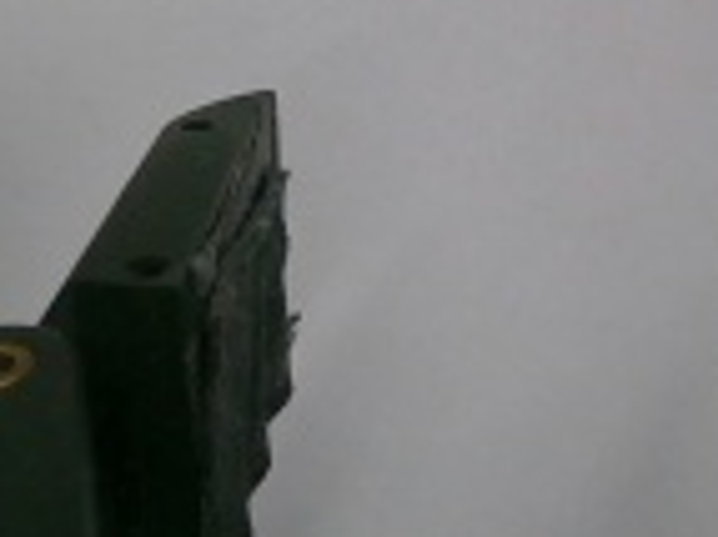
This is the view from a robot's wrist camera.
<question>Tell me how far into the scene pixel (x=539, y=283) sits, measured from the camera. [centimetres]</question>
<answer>17.2 centimetres.</answer>
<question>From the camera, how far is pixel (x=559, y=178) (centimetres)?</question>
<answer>18.2 centimetres.</answer>
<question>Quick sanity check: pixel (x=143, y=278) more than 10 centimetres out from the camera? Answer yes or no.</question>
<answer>No.</answer>
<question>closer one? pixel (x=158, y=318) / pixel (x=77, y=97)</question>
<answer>Pixel (x=158, y=318).</answer>
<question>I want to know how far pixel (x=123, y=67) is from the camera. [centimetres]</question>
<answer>16.9 centimetres.</answer>
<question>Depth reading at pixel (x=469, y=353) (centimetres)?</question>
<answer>16.4 centimetres.</answer>
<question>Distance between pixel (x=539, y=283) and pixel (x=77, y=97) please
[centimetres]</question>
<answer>7.7 centimetres.</answer>
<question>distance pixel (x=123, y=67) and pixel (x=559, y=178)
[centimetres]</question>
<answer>7.4 centimetres.</answer>
